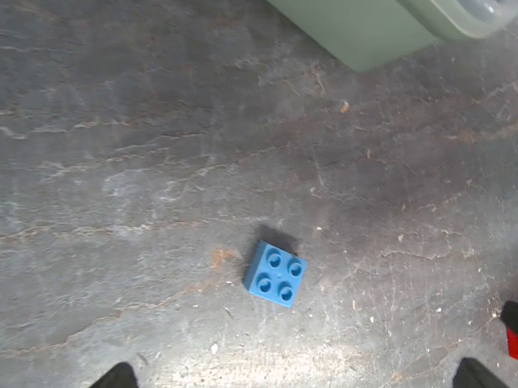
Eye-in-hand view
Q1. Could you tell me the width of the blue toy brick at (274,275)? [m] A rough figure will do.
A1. Just about 0.03m.

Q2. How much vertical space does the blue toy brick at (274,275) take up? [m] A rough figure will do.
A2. It's 0.02m tall.

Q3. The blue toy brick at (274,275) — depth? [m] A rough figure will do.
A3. It's roughly 0.21m from the lens.

